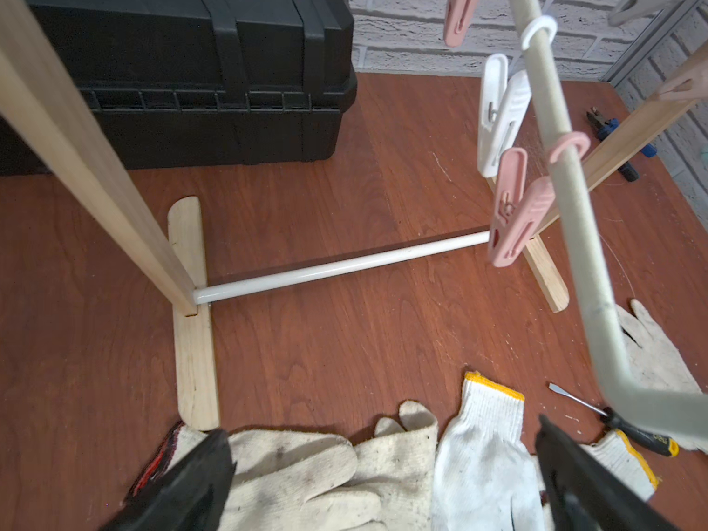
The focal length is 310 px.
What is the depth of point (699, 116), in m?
0.59
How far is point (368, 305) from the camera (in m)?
0.36
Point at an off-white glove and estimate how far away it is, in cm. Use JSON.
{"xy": [396, 458], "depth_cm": 29.4}
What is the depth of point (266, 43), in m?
0.27
